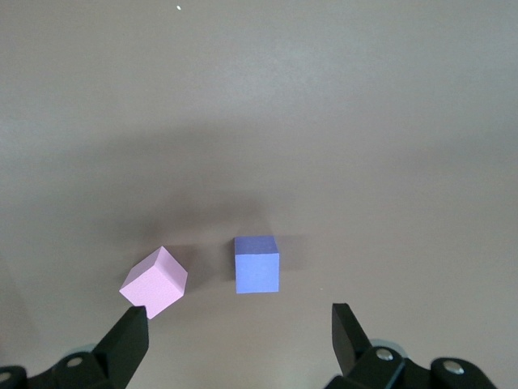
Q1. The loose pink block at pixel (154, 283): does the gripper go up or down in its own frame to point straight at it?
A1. down

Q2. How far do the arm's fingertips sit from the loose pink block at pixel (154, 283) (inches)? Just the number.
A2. 11

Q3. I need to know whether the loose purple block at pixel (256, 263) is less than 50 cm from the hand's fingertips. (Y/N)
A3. Y

